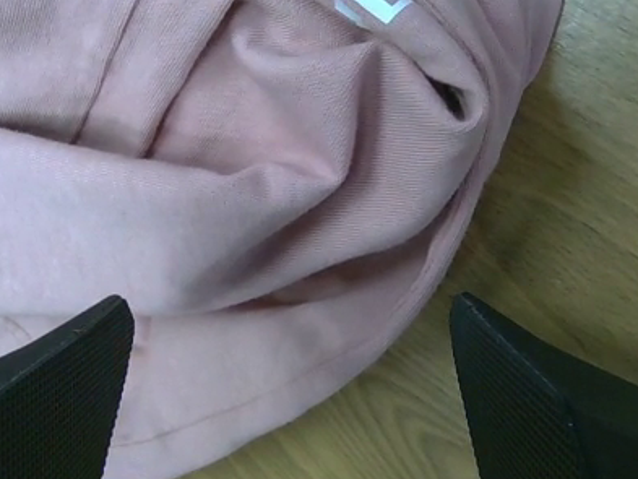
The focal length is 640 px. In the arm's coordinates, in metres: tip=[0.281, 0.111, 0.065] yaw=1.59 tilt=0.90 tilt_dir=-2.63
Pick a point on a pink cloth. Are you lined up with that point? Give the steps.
Pink cloth: pixel (158, 124)
Where the gripper would land if it went straight down: (351, 283)
Error right in the image ≈ -0.039 m
Error up in the image ≈ 0.044 m
Image right, in the arm's axes = (cos(yaw), sin(yaw)) = (cos(1.59), sin(1.59)) = (-0.019, 1.000)
Image up, in the arm's axes = (-sin(yaw), cos(yaw)) = (-1.000, -0.019)
Move = error right · image right + error up · image up = -0.039 · (-0.019, 1.000) + 0.044 · (-1.000, -0.019) = (-0.043, -0.040) m
Target = tip + move = (0.281, 0.111) + (-0.043, -0.040) = (0.238, 0.071) m
Length of the move = √((-0.043)² + (-0.040)²) = 0.059 m
Lined up (within 0.02 m)? 0.059 ≥ 0.02, so no
